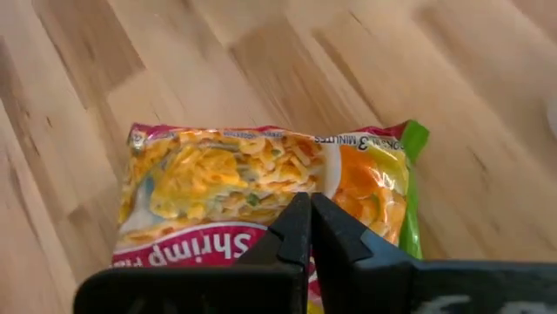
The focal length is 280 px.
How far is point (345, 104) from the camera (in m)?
0.14
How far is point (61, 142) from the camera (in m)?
0.16
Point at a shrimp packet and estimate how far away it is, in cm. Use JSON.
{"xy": [213, 180], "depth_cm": 11.4}
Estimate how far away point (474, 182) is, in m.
0.13
